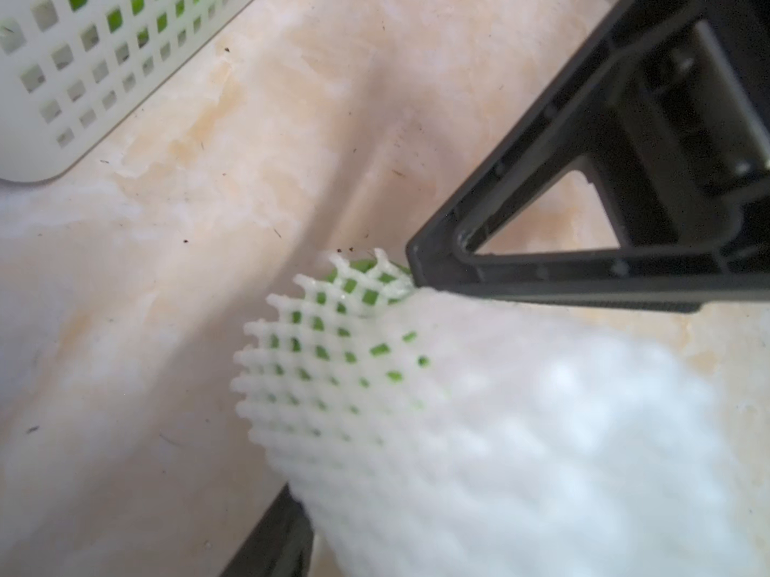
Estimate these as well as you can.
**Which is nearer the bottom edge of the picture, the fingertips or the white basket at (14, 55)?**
the fingertips

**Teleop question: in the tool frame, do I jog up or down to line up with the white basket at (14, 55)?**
up

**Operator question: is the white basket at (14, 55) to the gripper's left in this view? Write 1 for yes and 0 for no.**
1

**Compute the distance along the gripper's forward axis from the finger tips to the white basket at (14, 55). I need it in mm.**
50 millimeters

